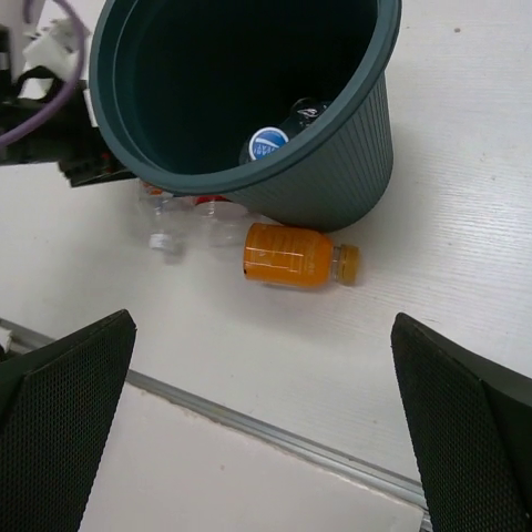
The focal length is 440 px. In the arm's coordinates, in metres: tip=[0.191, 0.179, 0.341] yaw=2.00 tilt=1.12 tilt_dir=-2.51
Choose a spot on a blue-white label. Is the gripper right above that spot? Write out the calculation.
Blue-white label: at (268, 139)
Going straight down, the gripper lands at: (394, 346)
Offset right in the picture ≈ -0.051 m
Offset up in the picture ≈ 0.136 m
Picture right, in the arm's axes = (cos(yaw), sin(yaw)) = (cos(2.00), sin(2.00)) = (-0.416, 0.909)
Picture up, in the arm's axes = (-sin(yaw), cos(yaw)) = (-0.909, -0.416)
Move = offset right × picture right + offset up × picture up = -0.051 × (-0.416, 0.909) + 0.136 × (-0.909, -0.416) = (-0.102, -0.103) m
Target = tip + move = (0.191, 0.179) + (-0.102, -0.103) = (0.089, 0.076) m
Length of the move = √((-0.102)² + (-0.103)²) = 0.145 m
Lined up (within 0.02 m)? 0.145 ≥ 0.02, so no
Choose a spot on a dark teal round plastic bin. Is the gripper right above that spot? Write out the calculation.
Dark teal round plastic bin: at (192, 74)
Going straight down, the gripper lands at: (394, 346)
Offset right in the picture ≈ -0.153 m
Offset up in the picture ≈ 0.245 m
Picture right, in the arm's axes = (cos(yaw), sin(yaw)) = (cos(2.00), sin(2.00)) = (-0.416, 0.909)
Picture up, in the arm's axes = (-sin(yaw), cos(yaw)) = (-0.909, -0.416)
Move = offset right × picture right + offset up × picture up = -0.153 × (-0.416, 0.909) + 0.245 × (-0.909, -0.416) = (-0.159, -0.241) m
Target = tip + move = (0.191, 0.179) + (-0.159, -0.241) = (0.032, -0.062) m
Length of the move = √((-0.159)² + (-0.241)²) = 0.289 m
Lined up (within 0.02 m)? 0.289 ≥ 0.02, so no
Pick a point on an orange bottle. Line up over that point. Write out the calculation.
Orange bottle: at (283, 255)
Going straight down, the gripper lands at: (394, 346)
Offset right in the picture ≈ -0.098 m
Offset up in the picture ≈ 0.089 m
Picture right, in the arm's axes = (cos(yaw), sin(yaw)) = (cos(2.00), sin(2.00)) = (-0.416, 0.909)
Picture up, in the arm's axes = (-sin(yaw), cos(yaw)) = (-0.909, -0.416)
Move = offset right × picture right + offset up × picture up = -0.098 × (-0.416, 0.909) + 0.089 × (-0.909, -0.416) = (-0.040, -0.126) m
Target = tip + move = (0.191, 0.179) + (-0.040, -0.126) = (0.151, 0.053) m
Length of the move = √((-0.040)² + (-0.126)²) = 0.132 m
Lined up before the move (within 0.02 m)? 0.132 ≥ 0.02, so no
